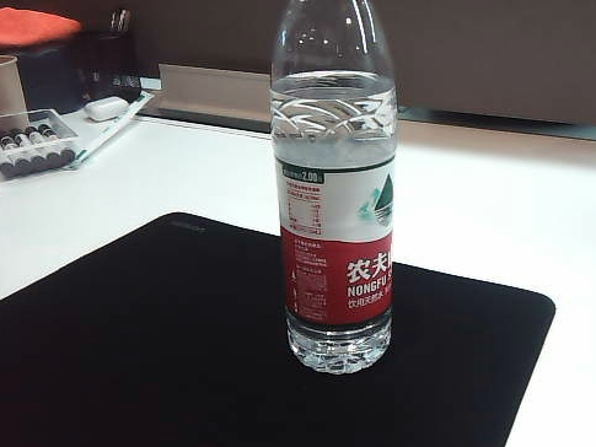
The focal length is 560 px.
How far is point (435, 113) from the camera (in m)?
0.819
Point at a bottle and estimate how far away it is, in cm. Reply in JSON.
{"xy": [332, 70], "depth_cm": 25.5}
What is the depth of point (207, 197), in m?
0.568
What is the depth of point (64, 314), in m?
0.384
